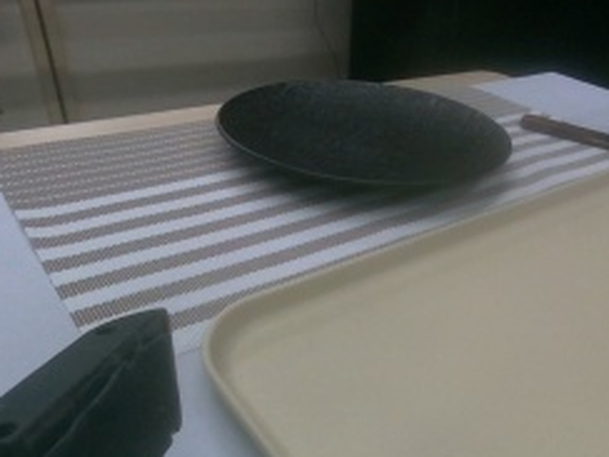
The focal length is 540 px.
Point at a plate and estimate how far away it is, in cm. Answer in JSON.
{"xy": [343, 131], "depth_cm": 41.5}
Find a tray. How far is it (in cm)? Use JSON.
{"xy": [450, 375], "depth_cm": 21.8}
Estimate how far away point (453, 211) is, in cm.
34.0
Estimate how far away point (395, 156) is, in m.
0.388
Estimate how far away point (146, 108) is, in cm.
147.6
